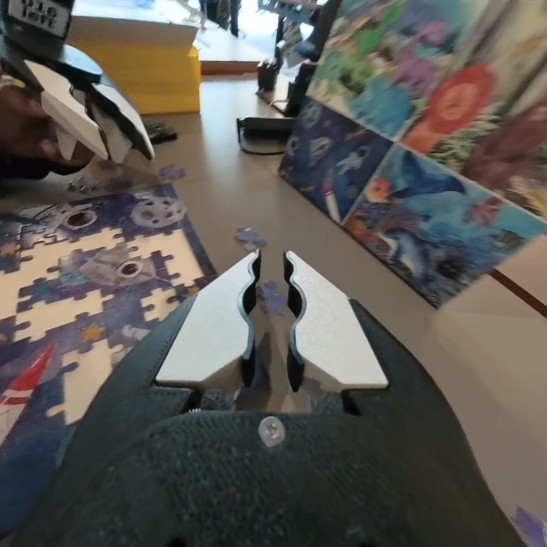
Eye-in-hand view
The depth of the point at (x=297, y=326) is 8.1 cm.
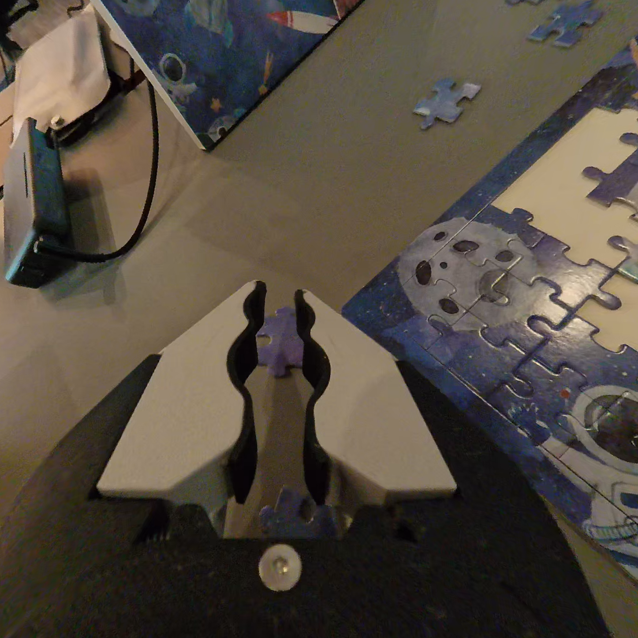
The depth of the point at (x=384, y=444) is 7.4 cm.
